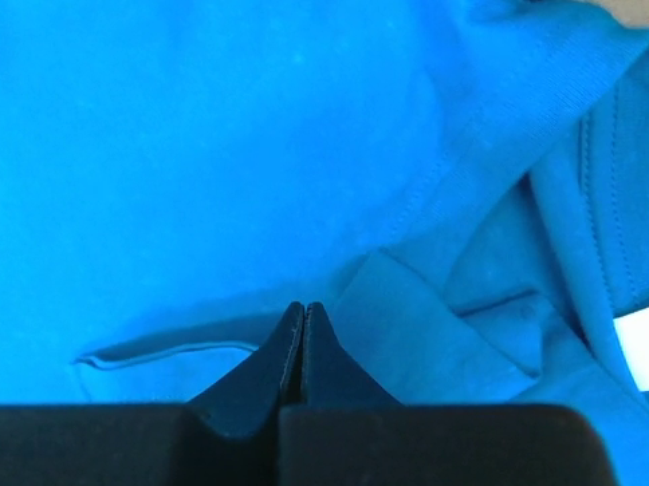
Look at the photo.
**Question:** depth of the spot at pixel x=3, y=275
[A] 19.3 centimetres
[B] 33.8 centimetres
**Answer:** [A]

**Question:** what is distance between the spot at pixel x=456, y=168 and the spot at pixel x=3, y=275
[A] 9.3 centimetres
[B] 16.6 centimetres
[C] 29.7 centimetres
**Answer:** [B]

**Question:** So how far away from us is the spot at pixel x=244, y=450 in this picture?
[A] 6.6 centimetres
[B] 4.6 centimetres
**Answer:** [B]

**Question:** Distance of the spot at pixel x=280, y=305 from the lens?
[A] 11.7 centimetres
[B] 7.8 centimetres
[C] 17.6 centimetres
[D] 5.2 centimetres
**Answer:** [C]

**Question:** Depth ordering question: the spot at pixel x=456, y=168 in front of the spot at pixel x=333, y=446 relative to the camera?
[A] No
[B] Yes
**Answer:** [A]

